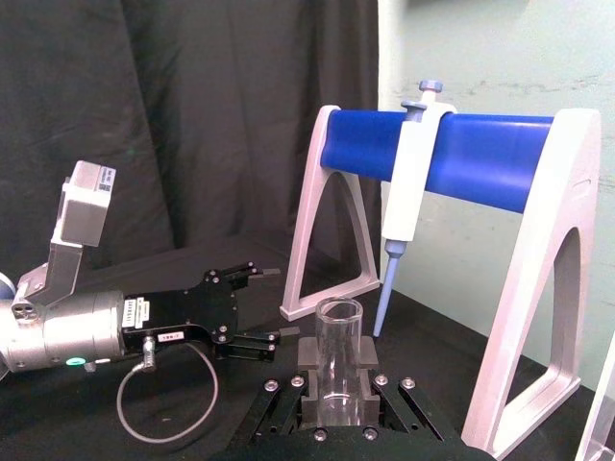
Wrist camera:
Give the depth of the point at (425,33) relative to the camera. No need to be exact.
75 cm

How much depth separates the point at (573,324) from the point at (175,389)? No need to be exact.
7 cm

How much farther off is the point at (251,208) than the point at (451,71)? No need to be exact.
12 cm

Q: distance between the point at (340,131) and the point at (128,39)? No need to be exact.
42 cm

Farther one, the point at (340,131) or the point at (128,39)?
the point at (128,39)

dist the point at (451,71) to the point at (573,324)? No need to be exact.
56 cm

